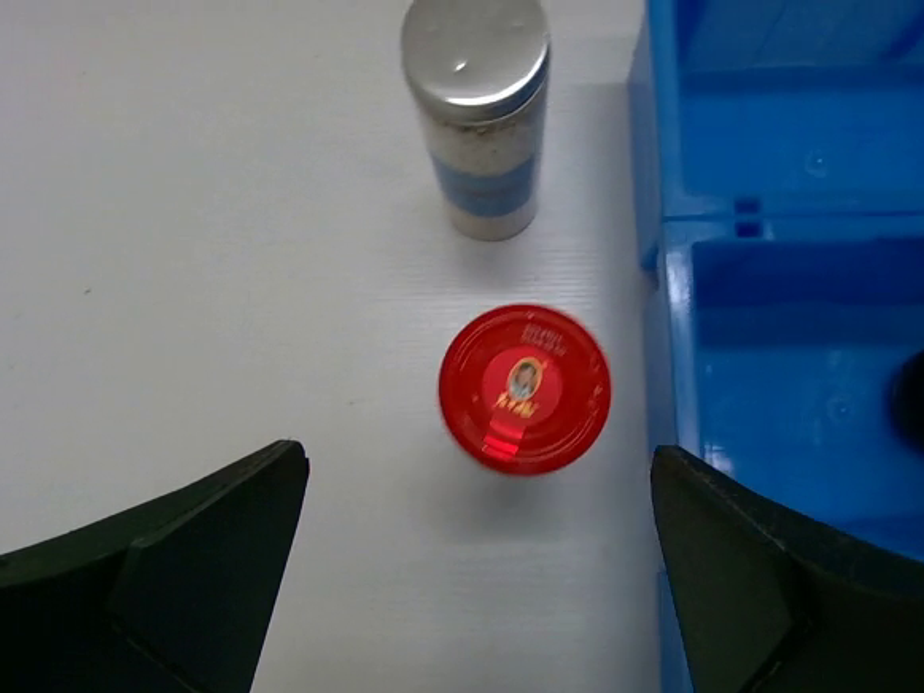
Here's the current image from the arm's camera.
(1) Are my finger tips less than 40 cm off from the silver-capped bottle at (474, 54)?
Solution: Yes.
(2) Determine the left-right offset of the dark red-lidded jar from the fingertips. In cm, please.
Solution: Right 1.6 cm.
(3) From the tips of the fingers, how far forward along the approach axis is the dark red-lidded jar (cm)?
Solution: Roughly 6.8 cm.
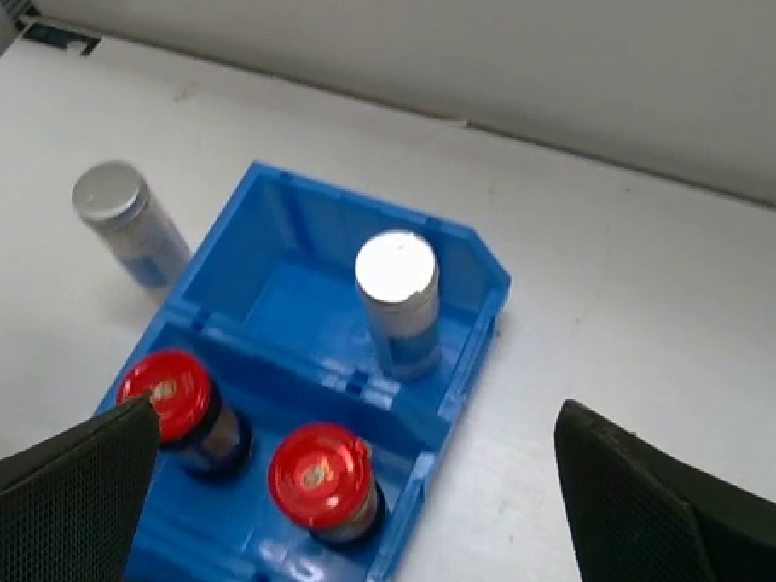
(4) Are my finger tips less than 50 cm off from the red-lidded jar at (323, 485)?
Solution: Yes.
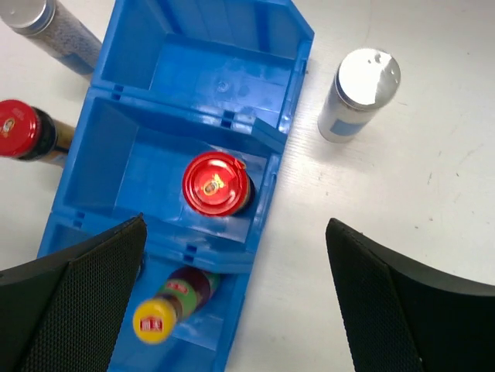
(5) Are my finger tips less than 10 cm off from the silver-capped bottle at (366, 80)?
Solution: No.
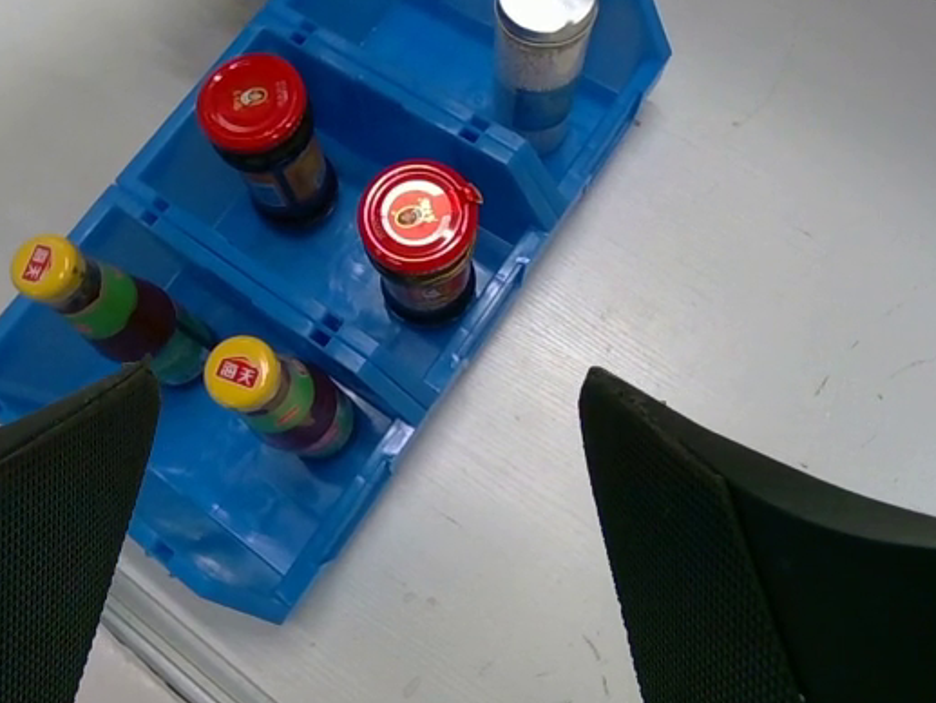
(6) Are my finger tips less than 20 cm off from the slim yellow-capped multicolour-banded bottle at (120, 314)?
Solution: No.
